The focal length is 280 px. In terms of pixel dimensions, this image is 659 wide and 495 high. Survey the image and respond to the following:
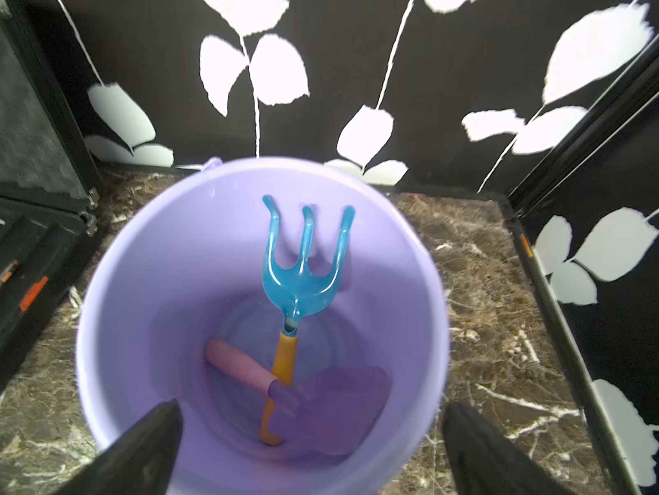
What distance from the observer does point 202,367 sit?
0.27m

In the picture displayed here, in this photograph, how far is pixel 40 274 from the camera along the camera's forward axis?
30.5 centimetres

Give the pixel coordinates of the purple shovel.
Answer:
[327,407]

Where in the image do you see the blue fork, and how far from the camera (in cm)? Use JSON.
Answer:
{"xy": [303, 265], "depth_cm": 24.6}

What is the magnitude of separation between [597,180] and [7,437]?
0.76 meters

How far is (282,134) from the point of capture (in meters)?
0.43

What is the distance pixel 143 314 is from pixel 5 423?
0.743 ft

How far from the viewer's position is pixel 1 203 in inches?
12.44

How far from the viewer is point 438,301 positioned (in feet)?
0.57

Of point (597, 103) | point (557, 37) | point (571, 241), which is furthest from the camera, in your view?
point (571, 241)

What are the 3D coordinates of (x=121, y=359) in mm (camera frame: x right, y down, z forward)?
(-122, 61, 151)

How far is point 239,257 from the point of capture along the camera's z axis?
0.882 feet

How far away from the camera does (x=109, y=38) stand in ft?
1.03

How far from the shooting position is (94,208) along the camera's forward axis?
33.2 centimetres

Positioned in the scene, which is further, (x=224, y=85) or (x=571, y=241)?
(x=571, y=241)

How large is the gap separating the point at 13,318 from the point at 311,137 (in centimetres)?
42.1

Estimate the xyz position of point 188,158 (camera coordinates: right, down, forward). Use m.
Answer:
(-0.239, -0.140, 0.454)

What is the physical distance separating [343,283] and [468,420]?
0.19 metres

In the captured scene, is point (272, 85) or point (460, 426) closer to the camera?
point (460, 426)
